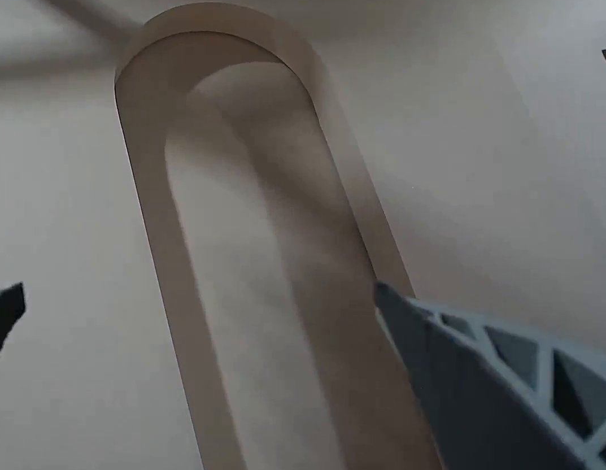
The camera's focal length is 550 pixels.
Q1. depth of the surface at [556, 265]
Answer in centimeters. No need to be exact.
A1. I'd say 215 centimeters.

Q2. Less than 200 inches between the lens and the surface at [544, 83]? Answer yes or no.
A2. Yes

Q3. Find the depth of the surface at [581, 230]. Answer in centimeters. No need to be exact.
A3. I'd estimate 226 centimeters.

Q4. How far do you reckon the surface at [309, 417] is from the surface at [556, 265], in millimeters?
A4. It's about 1076 millimeters.

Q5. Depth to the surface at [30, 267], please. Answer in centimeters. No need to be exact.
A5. The depth is 141 centimeters.

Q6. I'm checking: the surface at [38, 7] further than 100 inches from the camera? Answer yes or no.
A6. No

